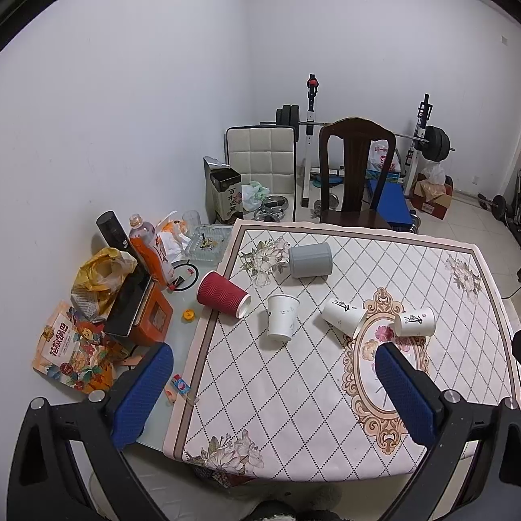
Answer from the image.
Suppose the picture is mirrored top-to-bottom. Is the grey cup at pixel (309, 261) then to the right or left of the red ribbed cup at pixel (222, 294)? right
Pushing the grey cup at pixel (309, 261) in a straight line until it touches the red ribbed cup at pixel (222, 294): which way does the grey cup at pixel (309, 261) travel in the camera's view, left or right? left
